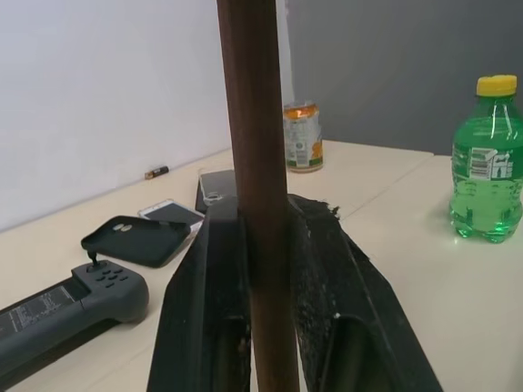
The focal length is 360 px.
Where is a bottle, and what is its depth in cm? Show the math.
Location: (487, 148)
Opposite edges: (486, 76), (486, 238)
Apparent size = 238 - 76 = 162 px
Real size: about 15.8 cm
Depth = focal length * real size / apparent size = 360 * 15.8 / 162 = 35.1 cm
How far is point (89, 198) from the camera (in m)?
0.66
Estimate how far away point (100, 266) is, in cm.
36.2
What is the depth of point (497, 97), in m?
0.32
